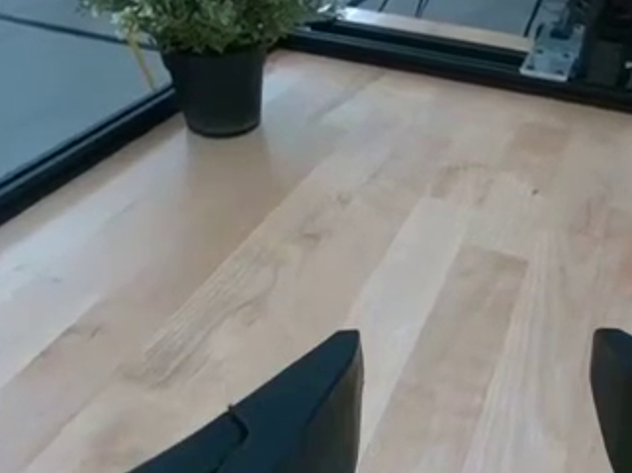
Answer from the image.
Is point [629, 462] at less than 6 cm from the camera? No
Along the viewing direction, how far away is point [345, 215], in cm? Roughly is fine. 47 cm
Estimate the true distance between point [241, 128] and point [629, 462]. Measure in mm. 515 mm
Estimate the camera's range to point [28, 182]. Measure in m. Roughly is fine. 0.49 m
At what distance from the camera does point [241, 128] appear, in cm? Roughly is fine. 57 cm
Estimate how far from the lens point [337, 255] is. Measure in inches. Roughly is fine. 17 in
